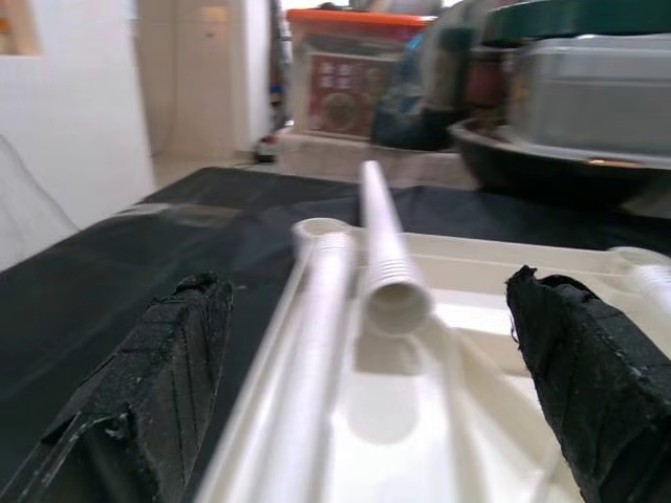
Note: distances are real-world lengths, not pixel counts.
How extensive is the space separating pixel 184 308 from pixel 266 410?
0.175 metres

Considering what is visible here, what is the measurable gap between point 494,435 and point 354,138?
87.1 centimetres

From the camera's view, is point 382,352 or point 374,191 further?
point 374,191

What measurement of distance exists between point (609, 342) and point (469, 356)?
22.8 centimetres

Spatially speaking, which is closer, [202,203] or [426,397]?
[426,397]

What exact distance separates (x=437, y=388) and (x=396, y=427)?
46 mm

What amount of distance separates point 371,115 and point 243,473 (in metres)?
0.915

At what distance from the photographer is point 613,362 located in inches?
2.68

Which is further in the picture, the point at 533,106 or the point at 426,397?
the point at 533,106

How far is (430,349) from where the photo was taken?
0.313 metres

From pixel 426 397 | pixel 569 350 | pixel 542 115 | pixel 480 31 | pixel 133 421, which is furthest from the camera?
pixel 480 31

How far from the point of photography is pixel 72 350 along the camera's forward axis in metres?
0.311

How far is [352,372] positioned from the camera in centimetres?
28.9

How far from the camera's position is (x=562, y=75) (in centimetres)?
57.0

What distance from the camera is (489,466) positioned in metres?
0.230

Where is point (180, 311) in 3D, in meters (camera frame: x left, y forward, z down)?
(0.029, 0.080, 0.012)

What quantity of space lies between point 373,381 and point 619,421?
0.228 meters

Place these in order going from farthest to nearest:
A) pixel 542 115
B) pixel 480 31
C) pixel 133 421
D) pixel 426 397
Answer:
pixel 480 31 > pixel 542 115 > pixel 426 397 > pixel 133 421

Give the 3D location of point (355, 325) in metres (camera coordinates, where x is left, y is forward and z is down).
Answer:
(-0.015, 0.324, 0.059)

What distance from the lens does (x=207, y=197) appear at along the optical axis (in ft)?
2.018

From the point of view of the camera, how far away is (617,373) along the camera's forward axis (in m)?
0.067

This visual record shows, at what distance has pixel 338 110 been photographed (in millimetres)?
1024

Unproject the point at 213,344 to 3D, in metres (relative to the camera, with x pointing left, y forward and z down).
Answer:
(0.025, 0.089, 0.020)
